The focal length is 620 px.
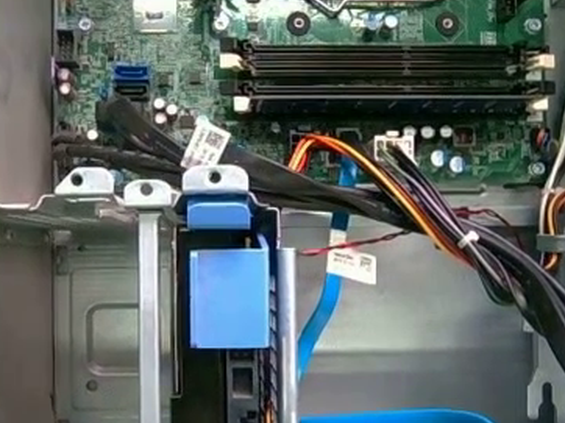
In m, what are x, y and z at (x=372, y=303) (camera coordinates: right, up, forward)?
(0.046, -0.048, 0.326)

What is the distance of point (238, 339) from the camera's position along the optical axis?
16.1 cm

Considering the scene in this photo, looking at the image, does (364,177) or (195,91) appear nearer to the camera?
(364,177)

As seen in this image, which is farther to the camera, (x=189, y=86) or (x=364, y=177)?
(x=189, y=86)

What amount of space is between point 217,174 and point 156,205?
0.060 ft

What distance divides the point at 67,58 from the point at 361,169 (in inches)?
5.79

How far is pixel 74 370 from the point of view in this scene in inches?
11.82

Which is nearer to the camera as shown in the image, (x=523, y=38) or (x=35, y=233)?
(x=35, y=233)

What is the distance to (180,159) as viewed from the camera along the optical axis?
0.784 feet

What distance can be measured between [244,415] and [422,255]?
0.188 meters

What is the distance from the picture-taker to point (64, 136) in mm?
266

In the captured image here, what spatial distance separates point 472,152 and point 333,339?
0.117 m

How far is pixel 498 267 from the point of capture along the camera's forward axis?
10.04 inches

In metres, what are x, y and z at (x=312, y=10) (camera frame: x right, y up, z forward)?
(0.014, 0.099, 0.314)

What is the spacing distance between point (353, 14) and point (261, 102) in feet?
0.245

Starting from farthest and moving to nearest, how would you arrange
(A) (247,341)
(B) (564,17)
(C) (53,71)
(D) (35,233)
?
(B) (564,17) > (C) (53,71) > (D) (35,233) > (A) (247,341)

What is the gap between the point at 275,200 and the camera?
0.246 meters

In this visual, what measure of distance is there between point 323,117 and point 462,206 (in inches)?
3.31

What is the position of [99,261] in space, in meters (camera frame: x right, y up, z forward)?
(-0.093, -0.025, 0.307)

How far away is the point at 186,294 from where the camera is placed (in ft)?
0.533

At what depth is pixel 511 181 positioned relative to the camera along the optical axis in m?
0.320

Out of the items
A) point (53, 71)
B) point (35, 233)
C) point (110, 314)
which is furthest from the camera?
point (110, 314)

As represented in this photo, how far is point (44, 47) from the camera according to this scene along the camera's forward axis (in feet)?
0.918
